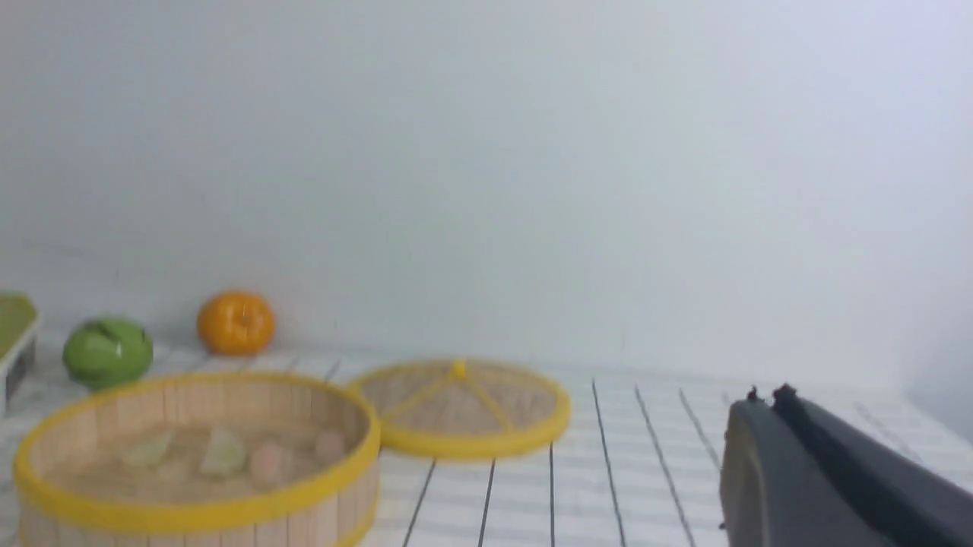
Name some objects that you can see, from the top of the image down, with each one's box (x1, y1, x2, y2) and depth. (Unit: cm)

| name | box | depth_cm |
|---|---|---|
| orange pumpkin | [197, 291, 275, 356] | 73.7 |
| round steamer lid | [349, 360, 570, 459] | 61.2 |
| round wooden steamer basket | [14, 373, 379, 547] | 41.5 |
| dumpling | [201, 426, 246, 477] | 49.2 |
| dumpling | [315, 430, 347, 465] | 50.6 |
| dumpling | [121, 432, 173, 468] | 48.5 |
| dumpling | [249, 442, 293, 485] | 48.0 |

